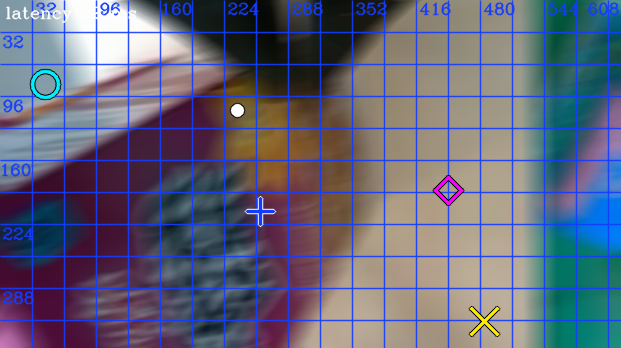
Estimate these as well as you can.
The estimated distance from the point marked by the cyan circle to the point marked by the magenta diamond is 81.0 inches.
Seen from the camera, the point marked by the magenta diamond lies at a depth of 6.3 inches.
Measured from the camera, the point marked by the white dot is 3.5 inches away.
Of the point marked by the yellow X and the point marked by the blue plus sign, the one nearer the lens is the point marked by the blue plus sign.
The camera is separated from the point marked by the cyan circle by 72.4 inches.
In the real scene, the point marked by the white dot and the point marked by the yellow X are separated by 5.7 inches, point to point.
